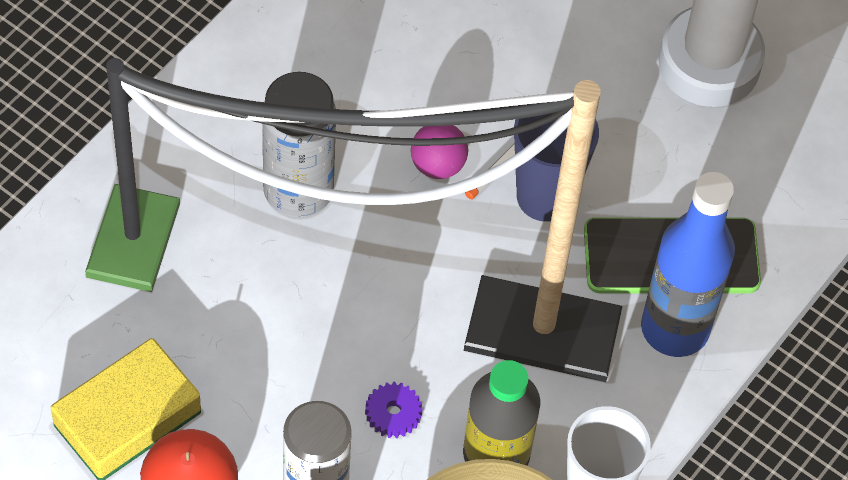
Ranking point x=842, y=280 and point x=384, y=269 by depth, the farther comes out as point x=842, y=280.
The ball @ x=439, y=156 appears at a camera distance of 2.24m.
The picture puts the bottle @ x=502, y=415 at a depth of 2.04m.
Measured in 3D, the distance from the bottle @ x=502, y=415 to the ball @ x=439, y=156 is 0.29m.
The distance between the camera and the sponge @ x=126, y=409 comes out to 2.11m.
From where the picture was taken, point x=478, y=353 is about 2.19m away.
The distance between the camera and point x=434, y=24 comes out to 2.36m.
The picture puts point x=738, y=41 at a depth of 2.27m.
